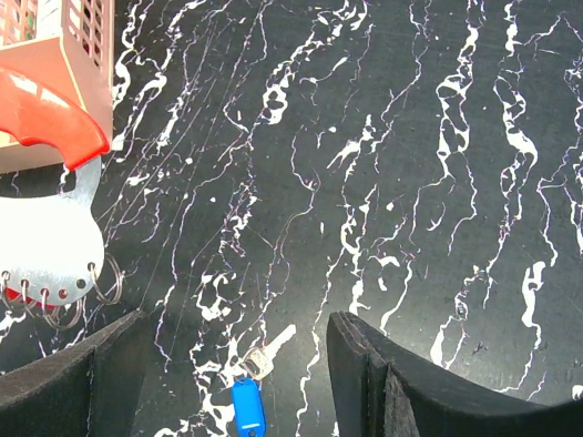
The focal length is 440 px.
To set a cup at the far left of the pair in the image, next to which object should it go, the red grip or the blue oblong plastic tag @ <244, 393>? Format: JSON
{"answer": "the red grip"}
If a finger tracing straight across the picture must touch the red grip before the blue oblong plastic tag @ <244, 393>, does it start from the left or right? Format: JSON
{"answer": "left"}
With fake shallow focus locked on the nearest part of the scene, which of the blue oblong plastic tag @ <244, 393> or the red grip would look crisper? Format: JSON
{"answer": "the red grip"}
